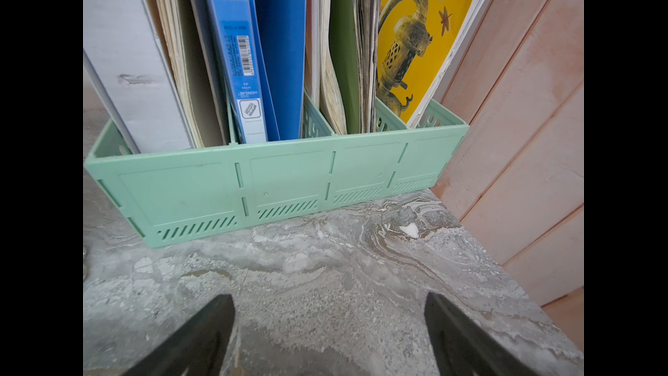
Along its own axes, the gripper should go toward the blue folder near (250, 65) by 5.4 cm to the left and 9.2 cm up.
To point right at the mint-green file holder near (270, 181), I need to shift 5.4 cm to the left and 0.9 cm up.
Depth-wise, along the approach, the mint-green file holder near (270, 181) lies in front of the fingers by 10.1 cm.
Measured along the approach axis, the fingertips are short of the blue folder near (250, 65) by 9.2 cm.
